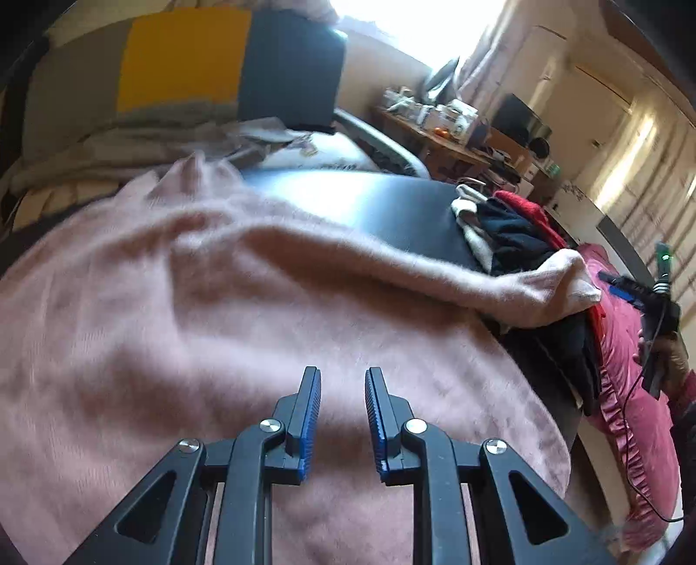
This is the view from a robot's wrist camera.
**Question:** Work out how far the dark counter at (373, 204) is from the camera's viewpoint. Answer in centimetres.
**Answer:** 38.3 cm

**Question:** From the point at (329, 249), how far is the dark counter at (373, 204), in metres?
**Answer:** 0.203 m

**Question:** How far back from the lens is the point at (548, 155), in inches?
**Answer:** 66.0 in

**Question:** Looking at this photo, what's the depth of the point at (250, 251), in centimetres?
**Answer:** 20.5 cm

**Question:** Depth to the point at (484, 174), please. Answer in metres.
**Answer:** 1.438 m

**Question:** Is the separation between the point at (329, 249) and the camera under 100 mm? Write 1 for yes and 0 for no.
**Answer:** 0

